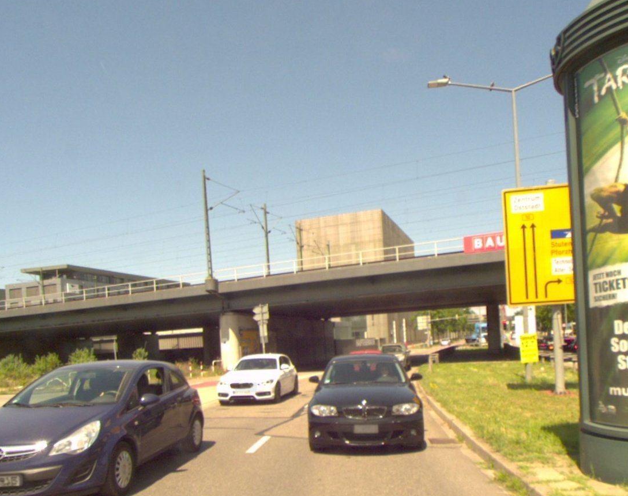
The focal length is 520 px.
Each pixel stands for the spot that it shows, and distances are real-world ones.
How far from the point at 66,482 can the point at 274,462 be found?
334 cm

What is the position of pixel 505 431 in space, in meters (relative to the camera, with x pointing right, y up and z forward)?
(3.14, -2.96, 8.10)

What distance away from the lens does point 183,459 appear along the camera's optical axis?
747 centimetres

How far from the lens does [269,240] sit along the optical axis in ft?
165

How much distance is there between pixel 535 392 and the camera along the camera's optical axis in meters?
14.1

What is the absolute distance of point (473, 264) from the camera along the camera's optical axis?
103ft

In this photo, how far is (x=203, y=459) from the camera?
776 cm

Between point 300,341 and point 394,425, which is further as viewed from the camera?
point 300,341

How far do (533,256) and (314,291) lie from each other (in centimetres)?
2546

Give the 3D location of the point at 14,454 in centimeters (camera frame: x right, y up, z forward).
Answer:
(-284, -195, 476)

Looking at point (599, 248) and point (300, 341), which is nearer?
point (599, 248)

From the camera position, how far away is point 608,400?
455cm

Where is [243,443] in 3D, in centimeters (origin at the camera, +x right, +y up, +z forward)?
(-126, -348, 890)

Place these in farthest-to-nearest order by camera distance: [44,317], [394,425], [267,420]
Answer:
[44,317] → [267,420] → [394,425]

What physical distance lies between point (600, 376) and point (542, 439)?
3065mm

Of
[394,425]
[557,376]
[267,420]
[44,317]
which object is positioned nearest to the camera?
[394,425]

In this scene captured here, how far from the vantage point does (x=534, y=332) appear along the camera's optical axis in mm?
16533

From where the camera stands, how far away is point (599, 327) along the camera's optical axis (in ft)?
15.9

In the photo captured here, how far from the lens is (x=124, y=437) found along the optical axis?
5.48 m

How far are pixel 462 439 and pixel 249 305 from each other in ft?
110

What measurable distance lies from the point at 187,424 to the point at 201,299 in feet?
118

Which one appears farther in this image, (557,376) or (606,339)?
(557,376)

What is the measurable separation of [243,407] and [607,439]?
11.6 meters
